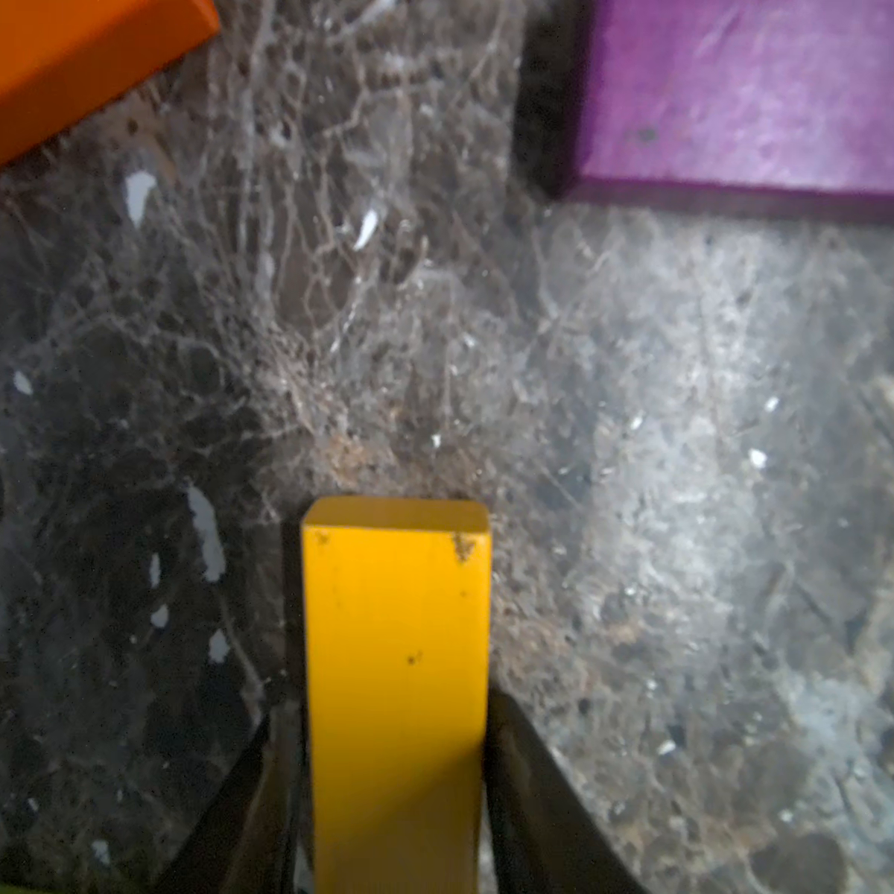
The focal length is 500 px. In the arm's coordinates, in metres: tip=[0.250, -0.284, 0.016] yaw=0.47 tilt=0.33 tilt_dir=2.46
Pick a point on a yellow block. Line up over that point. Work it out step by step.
Yellow block: at (392, 658)
Spot straight below the gripper: (384, 717)
Error right in the picture ≈ 0.004 m
Error up in the picture ≈ 0.021 m
Picture right, in the arm's axes = (cos(yaw), sin(yaw)) = (cos(0.47), sin(0.47)) = (0.892, 0.453)
Picture up, in the arm's axes = (-sin(yaw), cos(yaw)) = (-0.453, 0.892)
Move = error right * picture right + error up * picture up = 0.004 * (0.892, 0.453) + 0.021 * (-0.453, 0.892) = (-0.006, 0.021) m
Target = tip + move = (0.250, -0.284) + (-0.006, 0.021) = (0.244, -0.263) m
Length of the move = sqrt((-0.006)^2 + 0.021^2) = 0.022 m
Lined up before the move (within 0.02 m)? 0.022 >= 0.02, so no
